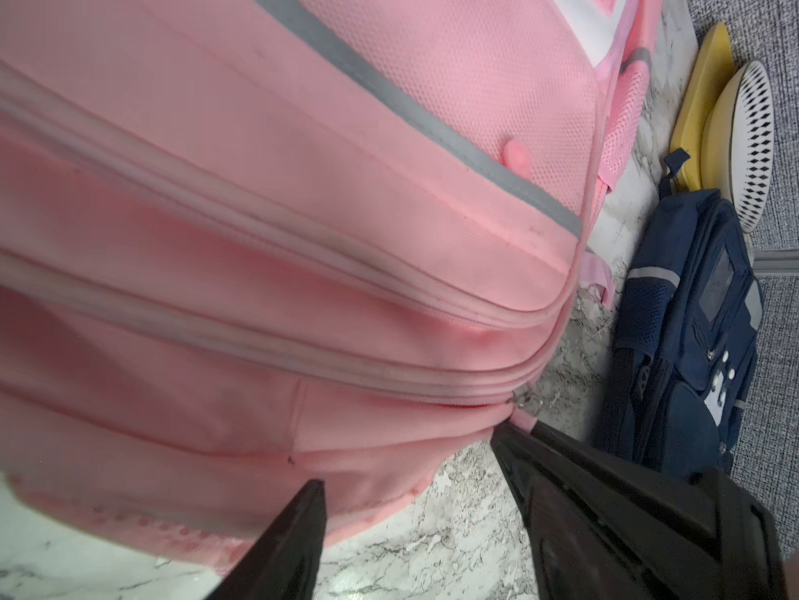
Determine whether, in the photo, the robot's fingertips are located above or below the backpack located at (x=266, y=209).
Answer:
below
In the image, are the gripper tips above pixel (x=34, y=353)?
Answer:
no
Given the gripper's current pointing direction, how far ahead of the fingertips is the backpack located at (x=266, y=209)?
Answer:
3.0 centimeters
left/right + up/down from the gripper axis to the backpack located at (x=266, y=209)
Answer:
left: 4.1 centimeters, up: 6.8 centimeters
